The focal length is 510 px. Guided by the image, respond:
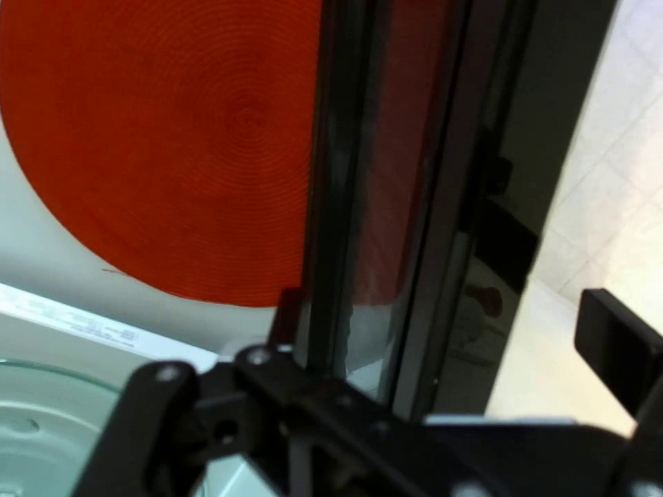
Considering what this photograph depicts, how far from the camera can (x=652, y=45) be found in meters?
1.16

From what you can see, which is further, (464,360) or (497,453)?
(464,360)

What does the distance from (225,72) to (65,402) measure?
316 mm

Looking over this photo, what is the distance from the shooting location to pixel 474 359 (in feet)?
0.59

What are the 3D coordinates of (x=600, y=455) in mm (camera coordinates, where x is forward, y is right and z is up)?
(86, 46, -36)

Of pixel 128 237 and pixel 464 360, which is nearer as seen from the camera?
pixel 464 360

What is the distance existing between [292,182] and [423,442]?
379mm

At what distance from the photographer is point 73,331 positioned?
0.42 metres

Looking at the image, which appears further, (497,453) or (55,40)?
(55,40)

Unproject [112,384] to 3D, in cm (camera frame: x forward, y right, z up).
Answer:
(45.3, -19.2, -12.0)

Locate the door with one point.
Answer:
(445,207)

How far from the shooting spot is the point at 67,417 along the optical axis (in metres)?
0.46

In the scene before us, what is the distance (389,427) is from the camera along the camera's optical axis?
0.279 feet

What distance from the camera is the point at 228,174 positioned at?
0.43m

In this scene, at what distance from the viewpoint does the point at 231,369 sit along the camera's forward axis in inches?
4.60

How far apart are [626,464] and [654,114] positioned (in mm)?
1454

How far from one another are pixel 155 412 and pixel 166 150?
35.5 cm

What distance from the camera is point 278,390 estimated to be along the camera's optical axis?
0.333 feet
